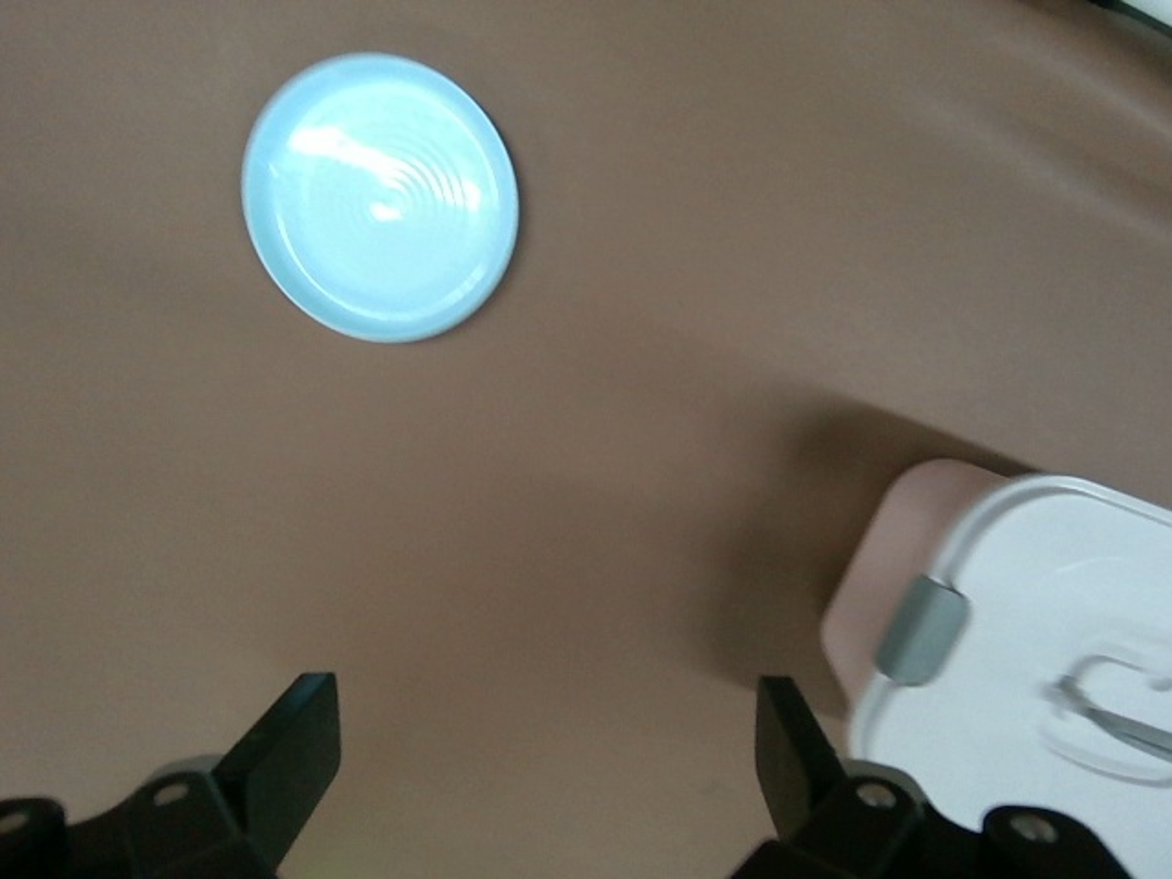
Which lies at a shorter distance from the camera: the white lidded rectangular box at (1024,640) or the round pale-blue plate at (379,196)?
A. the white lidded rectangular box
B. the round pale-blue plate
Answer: A
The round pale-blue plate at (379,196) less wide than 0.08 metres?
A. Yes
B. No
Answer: B
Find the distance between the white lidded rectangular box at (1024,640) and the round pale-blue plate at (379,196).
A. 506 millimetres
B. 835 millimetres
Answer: A
